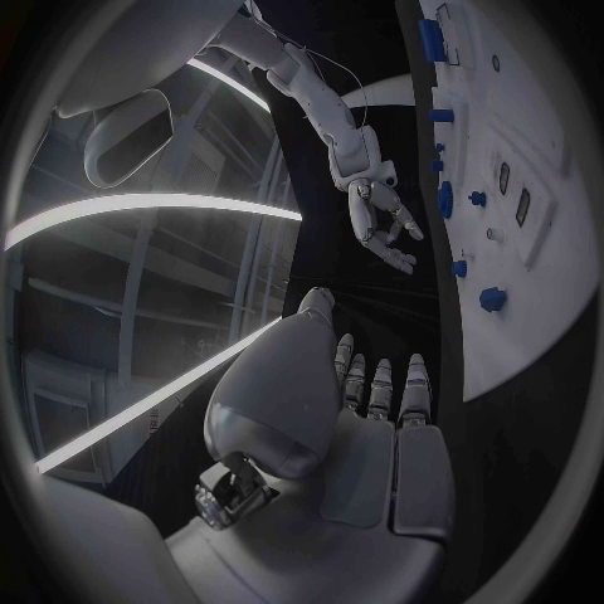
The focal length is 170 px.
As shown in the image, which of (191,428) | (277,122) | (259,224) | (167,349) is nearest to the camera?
(191,428)

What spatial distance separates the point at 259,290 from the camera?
88.63 inches

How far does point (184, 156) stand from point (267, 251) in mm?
1444

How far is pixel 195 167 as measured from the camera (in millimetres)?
1512

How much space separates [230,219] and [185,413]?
1927mm

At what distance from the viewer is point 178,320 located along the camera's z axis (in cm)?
167.6

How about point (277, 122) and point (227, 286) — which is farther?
point (227, 286)

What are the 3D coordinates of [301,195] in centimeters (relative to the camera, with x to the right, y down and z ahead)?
(-3.1, -80.6, 149.7)

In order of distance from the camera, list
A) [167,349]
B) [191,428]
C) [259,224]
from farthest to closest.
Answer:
[259,224] > [167,349] > [191,428]

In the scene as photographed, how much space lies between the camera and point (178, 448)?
1.826 ft

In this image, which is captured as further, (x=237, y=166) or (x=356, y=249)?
(x=237, y=166)

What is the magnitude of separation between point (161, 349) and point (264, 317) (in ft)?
4.50

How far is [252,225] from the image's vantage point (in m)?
2.22

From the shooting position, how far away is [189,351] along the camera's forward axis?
1.90 meters

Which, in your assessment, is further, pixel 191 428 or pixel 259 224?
pixel 259 224

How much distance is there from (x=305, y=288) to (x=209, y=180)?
5.451 feet

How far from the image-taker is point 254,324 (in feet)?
7.28

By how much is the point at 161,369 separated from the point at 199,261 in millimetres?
1176

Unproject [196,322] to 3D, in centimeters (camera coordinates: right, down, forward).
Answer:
(-129.7, 18.8, 184.0)

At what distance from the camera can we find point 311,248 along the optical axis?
56.38 inches

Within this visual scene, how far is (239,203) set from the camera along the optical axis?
57.76 inches

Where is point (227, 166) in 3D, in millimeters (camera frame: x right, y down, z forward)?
(-1010, -1427, 1851)

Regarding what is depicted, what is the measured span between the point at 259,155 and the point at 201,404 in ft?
8.78
